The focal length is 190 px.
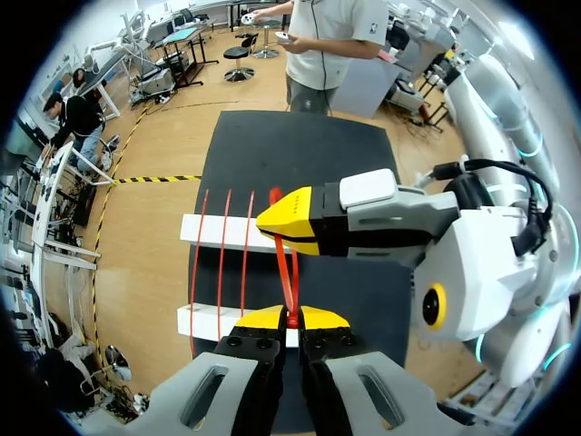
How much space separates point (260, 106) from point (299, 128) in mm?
1298

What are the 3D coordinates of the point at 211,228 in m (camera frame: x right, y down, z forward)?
(-0.186, 0.009, 0.400)

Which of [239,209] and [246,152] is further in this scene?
[246,152]

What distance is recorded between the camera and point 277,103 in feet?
5.36

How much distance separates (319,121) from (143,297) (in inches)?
63.76

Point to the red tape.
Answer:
(283,267)

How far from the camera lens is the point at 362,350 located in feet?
0.18

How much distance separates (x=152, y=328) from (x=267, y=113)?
1597 mm

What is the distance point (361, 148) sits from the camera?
25.37 inches

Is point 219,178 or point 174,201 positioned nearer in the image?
point 219,178

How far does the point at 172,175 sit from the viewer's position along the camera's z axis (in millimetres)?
1324

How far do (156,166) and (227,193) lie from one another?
1.36 metres

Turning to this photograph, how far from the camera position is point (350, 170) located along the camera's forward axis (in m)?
0.61

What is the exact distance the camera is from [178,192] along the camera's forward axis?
1297mm

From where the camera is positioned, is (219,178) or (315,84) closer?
(219,178)

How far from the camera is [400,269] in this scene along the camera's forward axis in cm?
54.6

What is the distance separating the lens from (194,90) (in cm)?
159.2

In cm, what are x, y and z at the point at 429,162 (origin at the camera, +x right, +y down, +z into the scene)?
(156.1, -72.2, 174.2)
